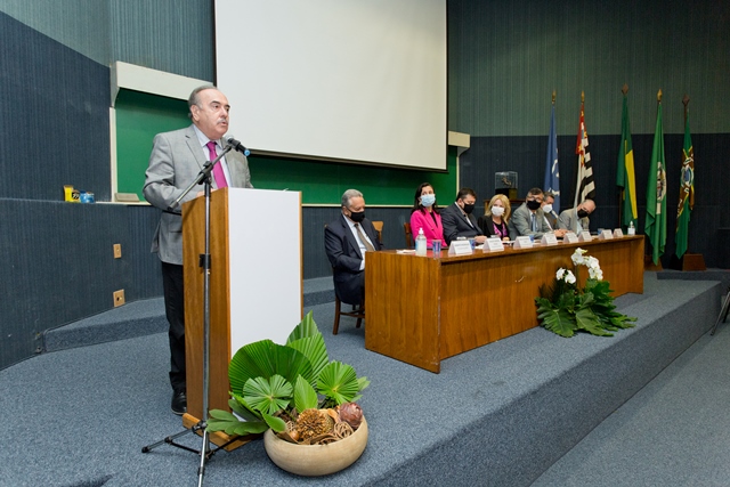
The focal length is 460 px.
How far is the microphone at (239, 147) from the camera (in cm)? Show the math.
Edges: (226, 139), (250, 153)
Real size parallel to the image plane ~ 9.0 cm
Apparent size = sqrt((250 - 226)**2 + (153 - 139)**2) = 28 px
Depth = focal length * real size / apparent size = 460 * 9.0 / 28 = 147.9 cm
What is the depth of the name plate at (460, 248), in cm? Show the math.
Edges: (448, 248), (472, 247)
Real size parallel to the image plane ~ 13.5 cm
Apparent size = sqrt((472 - 448)**2 + (248 - 247)**2) = 24 px
Depth = focal length * real size / apparent size = 460 * 13.5 / 24 = 258.8 cm
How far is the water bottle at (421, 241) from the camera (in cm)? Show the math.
Edges: (421, 227), (421, 255)
Real size parallel to the image plane ~ 16.6 cm
Apparent size = 255 - 227 = 28 px
Depth = focal length * real size / apparent size = 460 * 16.6 / 28 = 272.7 cm
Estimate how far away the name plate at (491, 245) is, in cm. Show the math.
Edges: (482, 246), (504, 246)
Real size parallel to the image plane ~ 14.1 cm
Apparent size = 504 - 482 = 22 px
Depth = focal length * real size / apparent size = 460 * 14.1 / 22 = 294.8 cm
